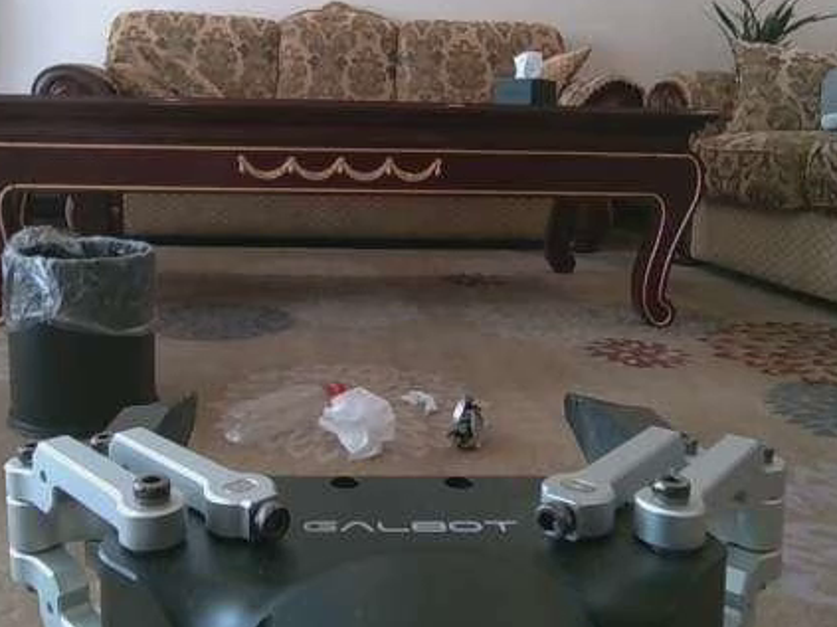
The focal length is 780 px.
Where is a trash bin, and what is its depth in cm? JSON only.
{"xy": [80, 293], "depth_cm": 106.5}
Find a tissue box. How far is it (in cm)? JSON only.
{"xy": [519, 88], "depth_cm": 203.3}
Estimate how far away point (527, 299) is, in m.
2.068
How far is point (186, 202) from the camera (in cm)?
269.0
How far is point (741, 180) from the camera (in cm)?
222.3
